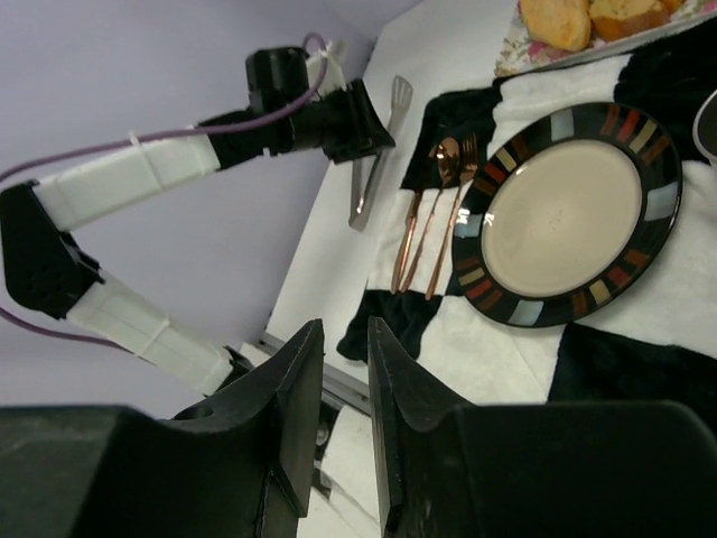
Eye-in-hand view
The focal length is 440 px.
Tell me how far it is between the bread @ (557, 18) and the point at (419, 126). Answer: Straight line: 250 millimeters.
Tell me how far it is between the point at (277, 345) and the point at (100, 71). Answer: Straight line: 547 millimeters.
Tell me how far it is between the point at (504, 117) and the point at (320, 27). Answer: Straight line: 594 millimeters.
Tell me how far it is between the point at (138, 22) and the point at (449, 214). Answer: Straight line: 641 millimeters.
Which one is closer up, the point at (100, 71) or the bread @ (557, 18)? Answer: Pretty sure it's the bread @ (557, 18).
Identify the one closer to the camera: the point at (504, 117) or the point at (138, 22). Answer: Pretty sure it's the point at (504, 117).
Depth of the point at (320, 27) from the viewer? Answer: Approximately 936 millimeters.
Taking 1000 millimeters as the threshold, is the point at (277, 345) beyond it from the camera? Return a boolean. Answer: false
